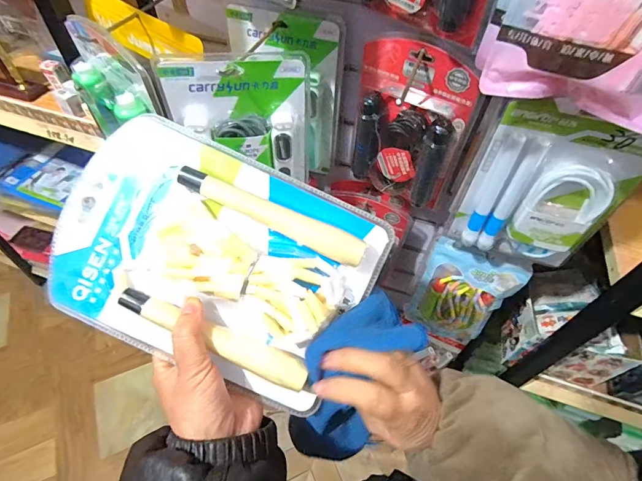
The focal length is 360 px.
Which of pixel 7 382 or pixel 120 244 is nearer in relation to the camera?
pixel 120 244

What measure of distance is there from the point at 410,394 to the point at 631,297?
60.0 centimetres

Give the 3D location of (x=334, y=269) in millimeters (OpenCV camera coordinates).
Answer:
(11, 23, 297)

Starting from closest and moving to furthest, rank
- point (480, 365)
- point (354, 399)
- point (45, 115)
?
point (354, 399)
point (45, 115)
point (480, 365)

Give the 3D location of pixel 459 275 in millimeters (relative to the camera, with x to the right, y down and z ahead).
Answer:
(245, 63, 644)

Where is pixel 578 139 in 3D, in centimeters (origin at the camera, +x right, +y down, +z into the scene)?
(27.6, -10.9, 39.0)

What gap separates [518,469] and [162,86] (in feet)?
1.61

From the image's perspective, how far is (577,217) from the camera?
43.5 centimetres

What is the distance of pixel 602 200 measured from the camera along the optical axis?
0.41 meters

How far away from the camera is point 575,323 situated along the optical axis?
0.70m

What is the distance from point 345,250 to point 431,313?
1.676 feet

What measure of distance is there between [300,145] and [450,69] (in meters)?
0.21

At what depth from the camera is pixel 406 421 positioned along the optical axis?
0.27 m

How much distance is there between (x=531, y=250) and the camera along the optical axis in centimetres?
49.2

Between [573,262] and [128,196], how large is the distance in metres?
0.83

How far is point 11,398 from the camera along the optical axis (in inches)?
48.60

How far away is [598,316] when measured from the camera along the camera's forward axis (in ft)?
2.21

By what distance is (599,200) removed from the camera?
0.41 metres

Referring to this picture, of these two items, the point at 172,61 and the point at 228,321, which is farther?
the point at 172,61

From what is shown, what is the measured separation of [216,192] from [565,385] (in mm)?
824

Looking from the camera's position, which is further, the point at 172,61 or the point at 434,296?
the point at 434,296

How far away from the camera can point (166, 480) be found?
227 millimetres

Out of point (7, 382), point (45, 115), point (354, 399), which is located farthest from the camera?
point (7, 382)
